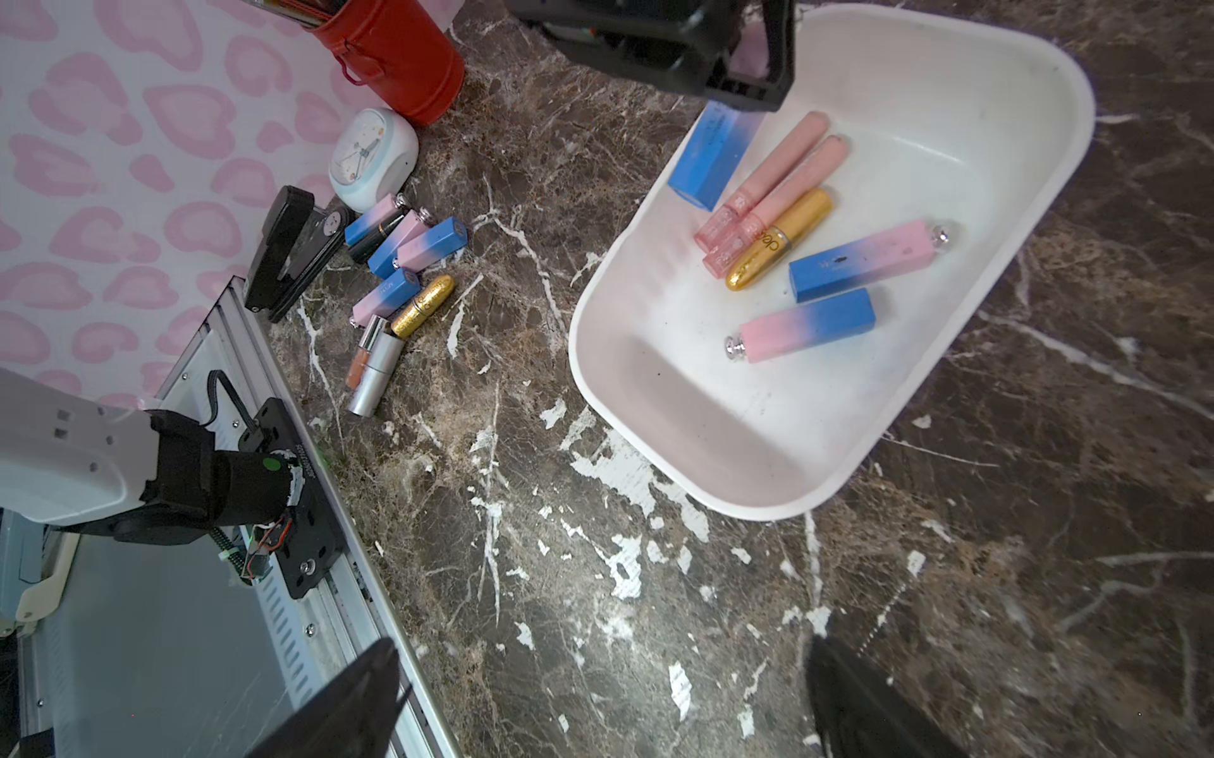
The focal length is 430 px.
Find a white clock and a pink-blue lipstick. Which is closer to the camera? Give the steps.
White clock: at (370, 160), depth ≈ 43.1 cm
Pink-blue lipstick: at (709, 154), depth ≈ 21.1 cm
Depths: 21.1 < 43.1
Closer: pink-blue lipstick
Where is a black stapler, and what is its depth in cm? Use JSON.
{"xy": [288, 249], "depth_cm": 47.1}
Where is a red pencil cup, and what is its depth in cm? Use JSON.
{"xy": [394, 59], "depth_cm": 40.2}
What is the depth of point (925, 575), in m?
0.217
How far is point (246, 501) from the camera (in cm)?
37.3
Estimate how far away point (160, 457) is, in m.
0.318
